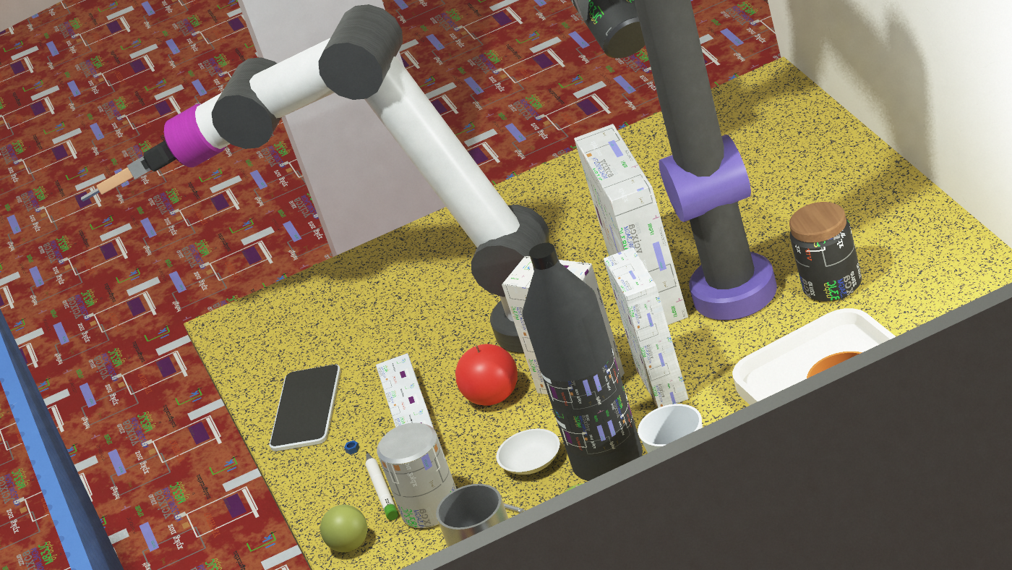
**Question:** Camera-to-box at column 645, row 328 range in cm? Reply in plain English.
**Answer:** Approximately 292 cm.

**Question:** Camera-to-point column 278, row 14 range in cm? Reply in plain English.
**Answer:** Approximately 426 cm.

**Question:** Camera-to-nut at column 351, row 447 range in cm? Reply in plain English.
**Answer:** Approximately 308 cm.

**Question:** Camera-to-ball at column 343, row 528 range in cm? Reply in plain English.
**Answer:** Approximately 289 cm.

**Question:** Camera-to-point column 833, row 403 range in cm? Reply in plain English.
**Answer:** Approximately 224 cm.

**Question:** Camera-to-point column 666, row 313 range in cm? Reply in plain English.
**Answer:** Approximately 312 cm.

